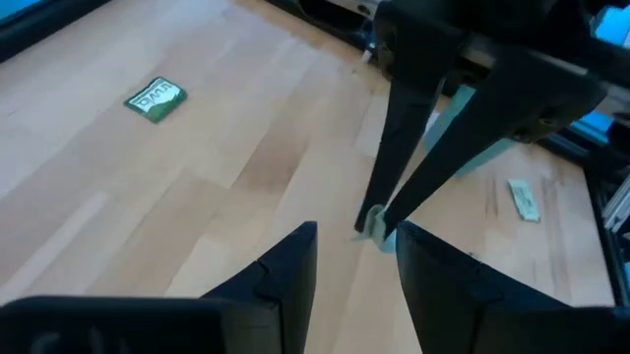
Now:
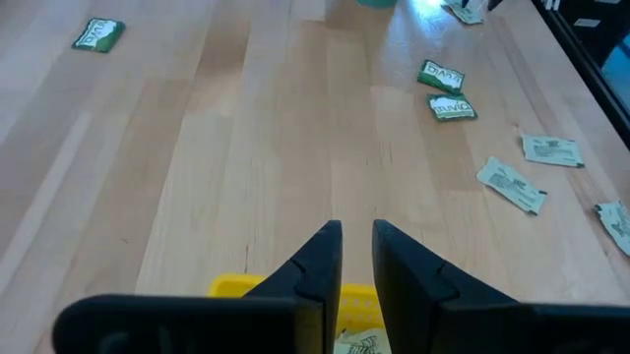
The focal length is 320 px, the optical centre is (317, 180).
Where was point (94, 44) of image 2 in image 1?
[146, 109]
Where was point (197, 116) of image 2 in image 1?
[215, 241]
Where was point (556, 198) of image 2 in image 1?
out of view
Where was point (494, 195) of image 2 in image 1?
out of view
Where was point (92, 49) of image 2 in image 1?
[142, 114]
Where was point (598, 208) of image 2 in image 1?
out of view
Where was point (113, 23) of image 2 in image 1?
[177, 90]
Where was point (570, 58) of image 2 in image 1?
[617, 294]
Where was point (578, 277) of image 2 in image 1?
out of view
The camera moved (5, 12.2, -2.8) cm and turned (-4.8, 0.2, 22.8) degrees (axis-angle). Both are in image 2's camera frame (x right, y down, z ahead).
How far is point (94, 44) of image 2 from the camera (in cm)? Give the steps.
In image 1: (146, 109)
Lens distortion: small
Without the rotation = (146, 109) rotated by (4.8, -0.2, -22.8) degrees = (123, 155)
Parallax in y = 155 − 44 = 111 px
Pixels from centre = 155 − 180 = -25 px
Depth = (focal length × move down − pixels from centre × move ahead) / parallax = (320 × 12.2 − (-25) × (-2.8)) / 111 = (3904 − 70) / 111 = 3834 / 111 = 34.5 cm
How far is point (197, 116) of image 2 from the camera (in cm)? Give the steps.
In image 1: (215, 241)
Lens distortion: small
Without the rotation = (215, 241) rotated by (4.8, -0.2, -22.8) degrees = (241, 249)
Parallax in y = 249 − 116 = 133 px
Pixels from centre = 249 − 180 = 69 px
Depth = (focal length × move down − pixels from centre × move ahead) / parallax = (320 × 12.2 − 69 × (-2.8)) / 133 = (3904 − (-193.2)) / 133 = 4097.2 / 133 = 30.8 cm
